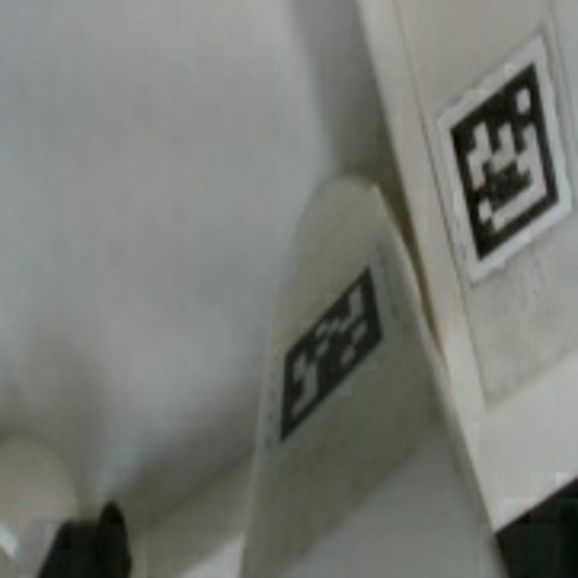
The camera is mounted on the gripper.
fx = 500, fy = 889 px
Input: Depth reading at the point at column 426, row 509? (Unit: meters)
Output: 0.061 metres
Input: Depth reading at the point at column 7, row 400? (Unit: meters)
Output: 0.162 metres
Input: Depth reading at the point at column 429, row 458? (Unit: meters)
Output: 0.060 metres
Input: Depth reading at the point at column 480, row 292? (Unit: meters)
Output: 0.124 metres
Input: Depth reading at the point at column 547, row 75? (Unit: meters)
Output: 0.113 metres
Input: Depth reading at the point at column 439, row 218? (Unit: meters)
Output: 0.121 metres
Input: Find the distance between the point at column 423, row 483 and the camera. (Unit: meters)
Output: 0.061 metres
